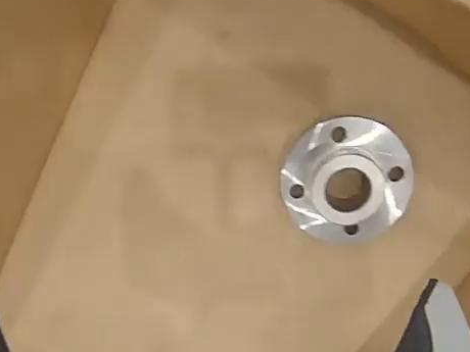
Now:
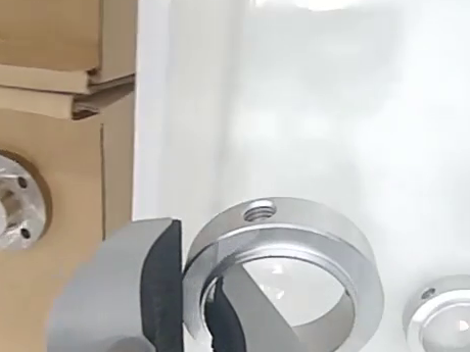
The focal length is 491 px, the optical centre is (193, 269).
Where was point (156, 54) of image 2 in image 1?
out of view
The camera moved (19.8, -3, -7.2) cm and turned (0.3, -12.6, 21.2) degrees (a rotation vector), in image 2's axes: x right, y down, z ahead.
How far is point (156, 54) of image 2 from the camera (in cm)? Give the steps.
Match in image 1: out of view, so can't triangulate
Depth ~ 21.7 cm
